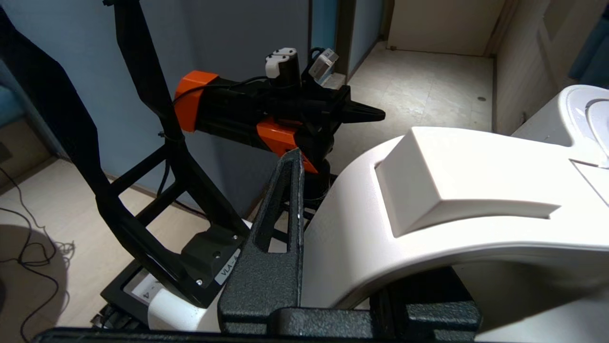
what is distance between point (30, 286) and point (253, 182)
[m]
The Euclidean distance from point (30, 286) to point (253, 182) measures 1.04 m.
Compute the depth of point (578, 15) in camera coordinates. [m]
Point (578, 15) is at a depth of 1.29 m.
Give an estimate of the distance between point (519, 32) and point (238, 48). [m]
Going straight from point (519, 32) to point (238, 48) covers 2.39 m.
